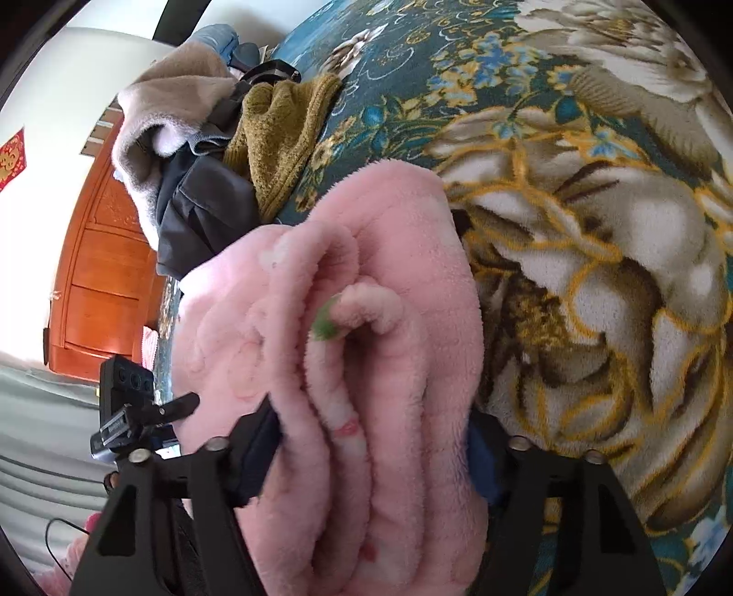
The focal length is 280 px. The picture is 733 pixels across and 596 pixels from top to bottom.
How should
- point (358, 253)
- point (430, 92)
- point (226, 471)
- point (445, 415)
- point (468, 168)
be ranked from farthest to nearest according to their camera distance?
1. point (430, 92)
2. point (468, 168)
3. point (358, 253)
4. point (445, 415)
5. point (226, 471)

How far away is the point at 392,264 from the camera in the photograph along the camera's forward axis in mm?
103

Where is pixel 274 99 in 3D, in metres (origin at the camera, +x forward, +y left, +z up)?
(0.259, 0.113, 0.264)

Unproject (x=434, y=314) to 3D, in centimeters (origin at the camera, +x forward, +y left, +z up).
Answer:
(9.5, -2.4, 0.0)

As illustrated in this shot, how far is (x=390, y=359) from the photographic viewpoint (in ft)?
0.288

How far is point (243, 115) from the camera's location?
10.10 inches

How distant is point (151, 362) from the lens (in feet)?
3.122

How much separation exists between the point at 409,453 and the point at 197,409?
193 mm

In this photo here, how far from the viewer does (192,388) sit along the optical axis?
0.204m

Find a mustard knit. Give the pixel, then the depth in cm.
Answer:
(279, 133), 26.1 cm

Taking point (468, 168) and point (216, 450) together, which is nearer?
point (216, 450)

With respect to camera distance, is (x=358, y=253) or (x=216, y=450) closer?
(x=216, y=450)

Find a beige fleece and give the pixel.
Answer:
[174,92]

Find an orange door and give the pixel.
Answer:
(101, 284)

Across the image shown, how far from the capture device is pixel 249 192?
274 mm

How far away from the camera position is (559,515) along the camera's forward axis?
7.2cm

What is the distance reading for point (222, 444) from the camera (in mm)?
71

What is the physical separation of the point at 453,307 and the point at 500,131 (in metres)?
0.116

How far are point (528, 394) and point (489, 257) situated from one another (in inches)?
2.54

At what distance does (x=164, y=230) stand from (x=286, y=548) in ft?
1.085
